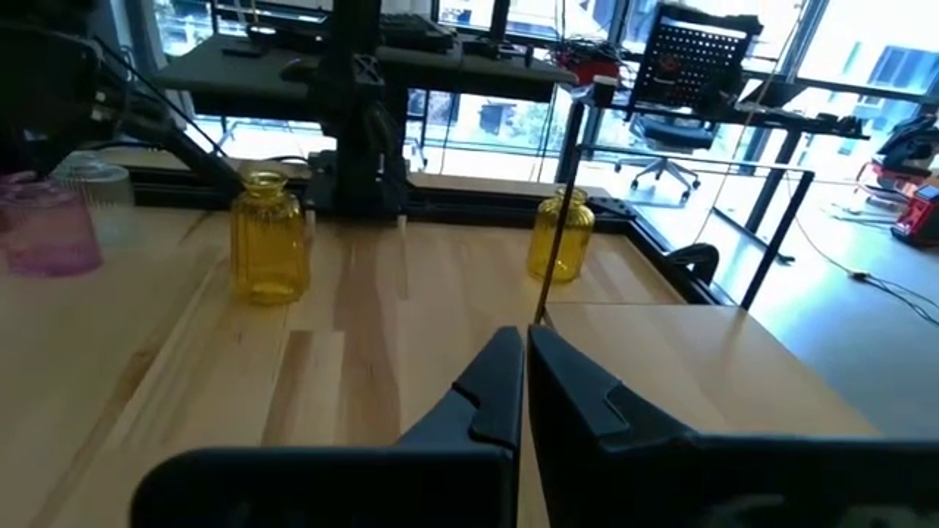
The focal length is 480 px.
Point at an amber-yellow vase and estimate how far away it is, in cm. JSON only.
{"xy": [269, 242], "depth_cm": 39.6}
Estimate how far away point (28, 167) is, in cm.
50.2
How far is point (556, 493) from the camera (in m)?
0.077
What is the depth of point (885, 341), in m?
2.227
